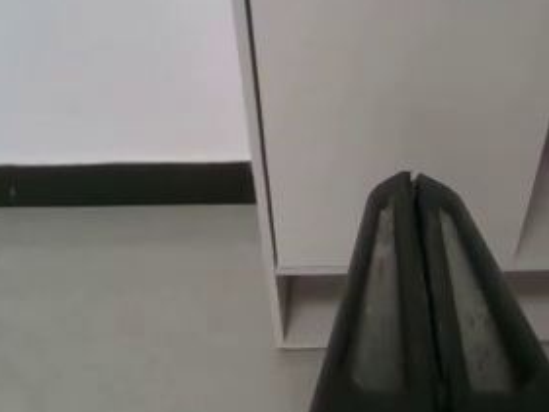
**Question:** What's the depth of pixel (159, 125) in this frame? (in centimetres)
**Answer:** approx. 75.9 cm

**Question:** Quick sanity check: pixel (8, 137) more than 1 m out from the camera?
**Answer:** no

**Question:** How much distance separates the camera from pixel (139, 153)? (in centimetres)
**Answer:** approx. 78.5 cm

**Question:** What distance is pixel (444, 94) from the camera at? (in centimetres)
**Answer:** approx. 43.3 cm

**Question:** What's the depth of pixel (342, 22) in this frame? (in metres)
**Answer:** approx. 0.399 m

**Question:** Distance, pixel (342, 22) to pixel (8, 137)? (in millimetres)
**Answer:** approx. 516 mm

